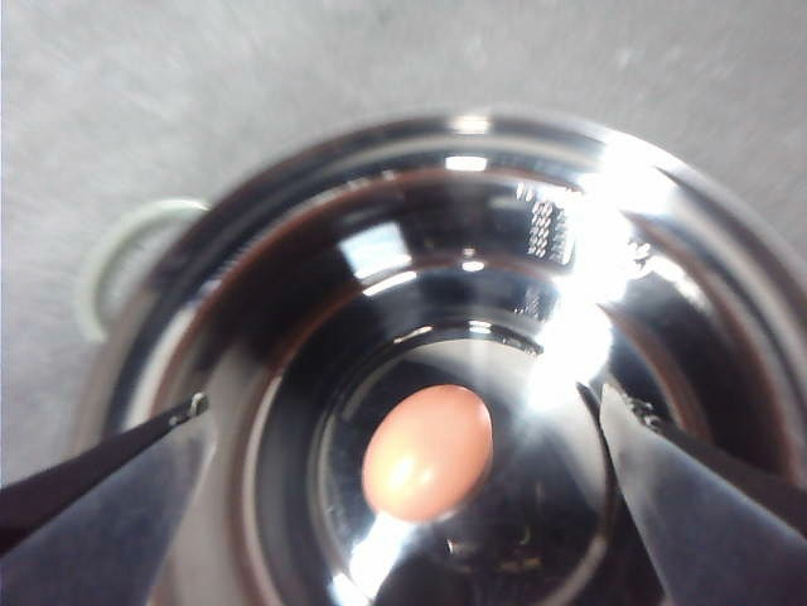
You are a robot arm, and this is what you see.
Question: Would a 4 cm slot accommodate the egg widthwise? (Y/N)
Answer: N

